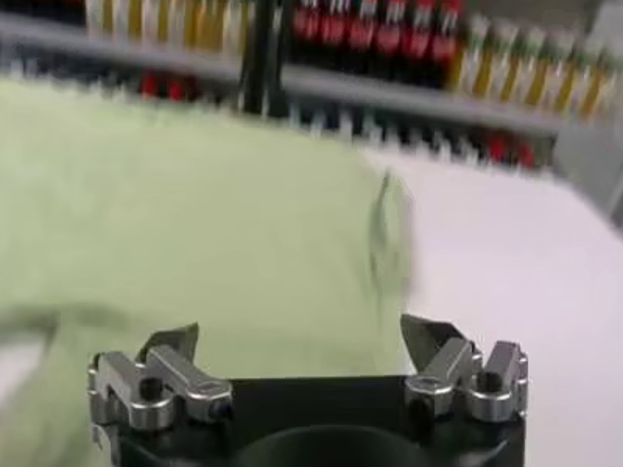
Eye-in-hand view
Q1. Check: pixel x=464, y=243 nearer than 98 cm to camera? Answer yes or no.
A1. Yes

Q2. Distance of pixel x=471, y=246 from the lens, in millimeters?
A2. 397 mm

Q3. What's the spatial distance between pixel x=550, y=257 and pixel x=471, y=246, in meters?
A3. 0.063 m

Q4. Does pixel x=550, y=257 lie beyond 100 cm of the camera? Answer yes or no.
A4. No

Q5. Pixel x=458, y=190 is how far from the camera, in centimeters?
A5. 46.6 cm

